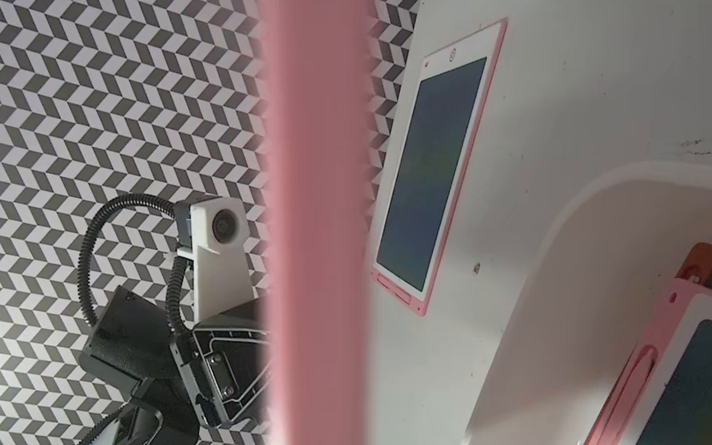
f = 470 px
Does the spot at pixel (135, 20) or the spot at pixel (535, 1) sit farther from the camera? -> the spot at pixel (135, 20)
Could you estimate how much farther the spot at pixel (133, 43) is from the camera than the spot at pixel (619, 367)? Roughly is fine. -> approximately 34 centimeters
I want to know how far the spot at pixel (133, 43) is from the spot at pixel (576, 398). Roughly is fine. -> approximately 64 centimeters
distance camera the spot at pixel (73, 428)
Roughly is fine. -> approximately 65 centimeters
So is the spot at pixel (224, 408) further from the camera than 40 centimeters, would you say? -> no
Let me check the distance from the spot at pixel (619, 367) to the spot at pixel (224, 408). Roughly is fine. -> approximately 24 centimeters
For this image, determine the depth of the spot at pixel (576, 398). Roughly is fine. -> approximately 31 centimeters
